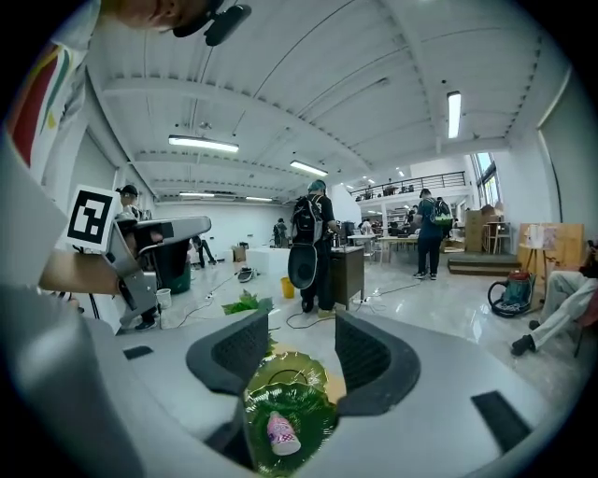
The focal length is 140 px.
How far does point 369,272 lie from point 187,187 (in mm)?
5777

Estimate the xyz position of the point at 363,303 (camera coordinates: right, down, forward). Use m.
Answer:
(0.821, 0.838, 1.684)

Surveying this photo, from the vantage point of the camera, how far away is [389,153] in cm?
286.0

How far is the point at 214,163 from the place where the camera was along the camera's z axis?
2.758 metres

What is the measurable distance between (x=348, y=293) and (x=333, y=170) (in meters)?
3.722

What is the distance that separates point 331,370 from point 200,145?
327.2cm

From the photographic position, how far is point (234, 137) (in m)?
2.156

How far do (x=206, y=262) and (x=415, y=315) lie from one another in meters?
5.887

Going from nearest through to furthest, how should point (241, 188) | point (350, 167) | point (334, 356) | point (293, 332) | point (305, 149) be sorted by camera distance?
point (334, 356) → point (293, 332) → point (305, 149) → point (350, 167) → point (241, 188)

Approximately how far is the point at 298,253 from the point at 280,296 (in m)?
1.106

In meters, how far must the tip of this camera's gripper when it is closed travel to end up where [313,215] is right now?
1.274

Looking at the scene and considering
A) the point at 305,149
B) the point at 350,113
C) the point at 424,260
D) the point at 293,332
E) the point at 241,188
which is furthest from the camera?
the point at 241,188

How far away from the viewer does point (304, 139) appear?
2.475 metres

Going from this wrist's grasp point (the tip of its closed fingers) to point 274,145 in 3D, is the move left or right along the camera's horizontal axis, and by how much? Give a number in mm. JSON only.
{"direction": "left", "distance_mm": 565}

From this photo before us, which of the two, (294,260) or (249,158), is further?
(249,158)

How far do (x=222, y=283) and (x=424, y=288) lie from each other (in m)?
3.813

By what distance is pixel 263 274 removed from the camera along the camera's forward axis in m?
3.469

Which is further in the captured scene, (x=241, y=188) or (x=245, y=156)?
(x=241, y=188)

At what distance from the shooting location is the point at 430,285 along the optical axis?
1821mm

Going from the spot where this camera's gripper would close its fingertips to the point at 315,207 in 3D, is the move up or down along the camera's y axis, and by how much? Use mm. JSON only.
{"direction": "up", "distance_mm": 378}

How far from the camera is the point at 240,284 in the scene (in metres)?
2.752

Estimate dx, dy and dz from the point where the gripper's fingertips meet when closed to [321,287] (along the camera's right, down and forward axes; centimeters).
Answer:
(22.7, 45.3, 137.3)

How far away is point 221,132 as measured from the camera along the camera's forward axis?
6.313 feet

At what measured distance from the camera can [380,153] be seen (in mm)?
2912

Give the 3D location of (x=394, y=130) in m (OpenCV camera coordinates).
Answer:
(1.785, -2.118, 1.999)

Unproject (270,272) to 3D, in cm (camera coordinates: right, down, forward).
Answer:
(-76.2, 77.9, 337.2)

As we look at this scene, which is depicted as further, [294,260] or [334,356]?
[294,260]
